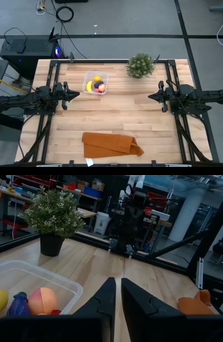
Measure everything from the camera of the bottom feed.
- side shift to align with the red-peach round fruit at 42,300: Left by 0.121 m
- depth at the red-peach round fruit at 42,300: 0.267 m
